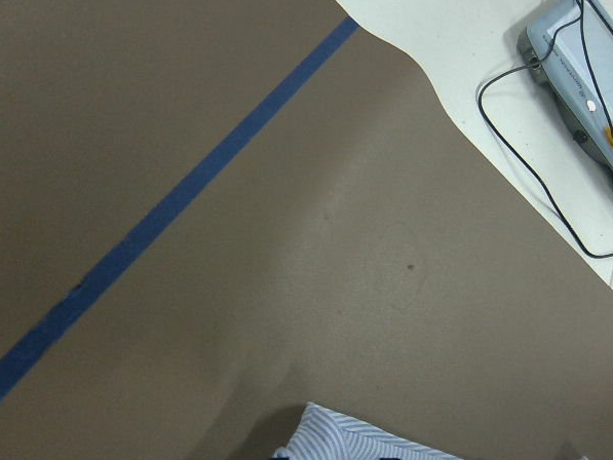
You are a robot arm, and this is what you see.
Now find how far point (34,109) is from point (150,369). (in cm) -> Around 12.1 cm, point to point.
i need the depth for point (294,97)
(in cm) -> Its depth is about 27.3 cm.
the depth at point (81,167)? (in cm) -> It's about 20.5 cm away.
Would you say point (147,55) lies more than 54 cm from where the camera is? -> No
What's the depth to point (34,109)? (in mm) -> Maybe 203 mm.
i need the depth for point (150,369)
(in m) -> The depth is 0.195 m.
